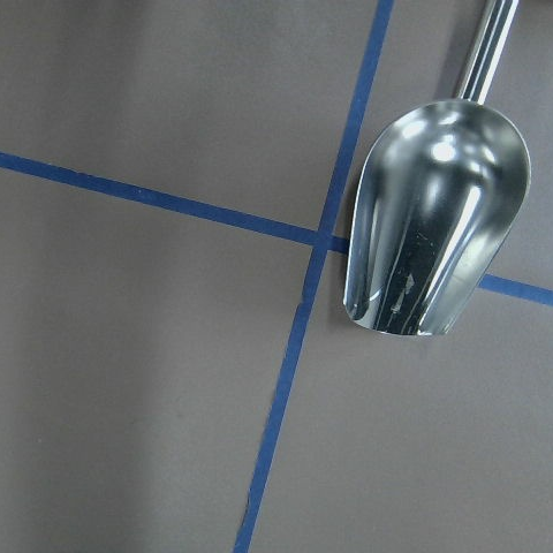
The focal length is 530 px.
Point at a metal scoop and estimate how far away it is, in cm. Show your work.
Pixel: (434, 220)
Opposite edges: (381, 134), (521, 204)
Apparent size = sqrt((521 - 381)**2 + (204 - 134)**2) = 157 px
True size ~ 9.1 cm
Distance = focal length * true size / apparent size = 530 * 9.1 / 157 = 30.7 cm
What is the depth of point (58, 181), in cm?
35.3
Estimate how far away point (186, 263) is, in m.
0.35
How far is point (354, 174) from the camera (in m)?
0.35
